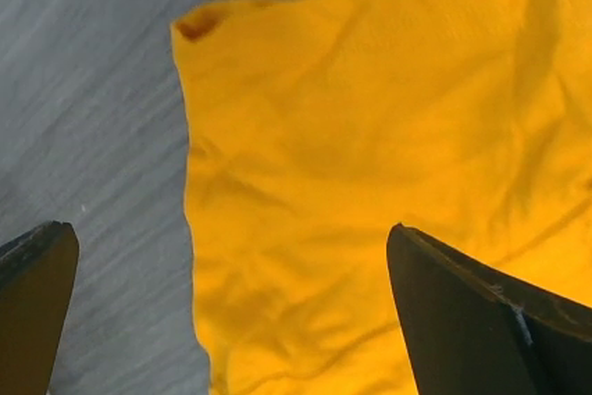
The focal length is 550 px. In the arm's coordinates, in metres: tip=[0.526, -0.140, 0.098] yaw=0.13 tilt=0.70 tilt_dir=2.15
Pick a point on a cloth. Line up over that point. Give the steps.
Cloth: pixel (446, 107)
Where the gripper would land: (295, 168)
Error right in the image: about 0.054 m
Error up in the image: about 0.028 m
Image right, in the arm's axes = (cos(yaw), sin(yaw)) = (cos(0.13), sin(0.13)) = (0.992, 0.130)
Image up, in the arm's axes = (-sin(yaw), cos(yaw)) = (-0.130, 0.992)
Move = error right * image right + error up * image up = 0.054 * (0.992, 0.130) + 0.028 * (-0.130, 0.992) = (0.050, 0.035) m
New position = tip + move = (0.526, -0.140) + (0.050, 0.035) = (0.576, -0.105) m
Distance to move = sqrt(0.050^2 + 0.035^2) = 0.061 m
Already lined up (within 0.02 m)? 0.061 >= 0.02, so no
